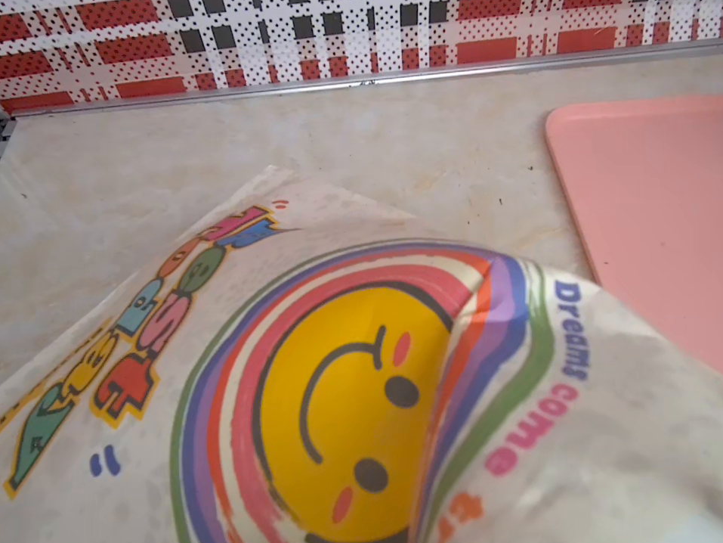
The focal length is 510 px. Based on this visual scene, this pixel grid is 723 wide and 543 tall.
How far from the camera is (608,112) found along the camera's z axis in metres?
0.458

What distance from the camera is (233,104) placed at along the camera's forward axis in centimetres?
52.1

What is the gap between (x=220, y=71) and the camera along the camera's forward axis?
0.562m

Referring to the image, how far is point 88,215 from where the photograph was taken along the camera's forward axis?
445 millimetres

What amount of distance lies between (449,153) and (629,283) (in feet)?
0.608

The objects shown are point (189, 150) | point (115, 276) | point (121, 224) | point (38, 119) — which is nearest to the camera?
point (115, 276)

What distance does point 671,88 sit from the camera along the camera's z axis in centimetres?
48.3

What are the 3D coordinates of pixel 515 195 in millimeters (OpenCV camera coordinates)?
(130, -58, 415)

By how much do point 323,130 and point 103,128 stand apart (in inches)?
8.29

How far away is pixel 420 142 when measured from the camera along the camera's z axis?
18.27 inches

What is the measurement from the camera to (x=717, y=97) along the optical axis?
0.454 m

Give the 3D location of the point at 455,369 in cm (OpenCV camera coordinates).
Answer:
(2.1, 2.0, 11.0)

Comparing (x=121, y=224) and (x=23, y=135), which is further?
(x=23, y=135)

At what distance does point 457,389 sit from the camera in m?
0.103

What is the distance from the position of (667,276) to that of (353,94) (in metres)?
0.327

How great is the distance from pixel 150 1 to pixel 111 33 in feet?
0.167

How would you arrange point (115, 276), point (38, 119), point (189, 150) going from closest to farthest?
1. point (115, 276)
2. point (189, 150)
3. point (38, 119)

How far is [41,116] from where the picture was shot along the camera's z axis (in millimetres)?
540

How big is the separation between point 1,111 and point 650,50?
68.6 cm

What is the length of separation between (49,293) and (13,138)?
7.71 inches

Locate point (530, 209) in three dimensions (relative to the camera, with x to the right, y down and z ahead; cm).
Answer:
(13.9, -4.6, 40.4)

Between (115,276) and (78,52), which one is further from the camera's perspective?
(78,52)
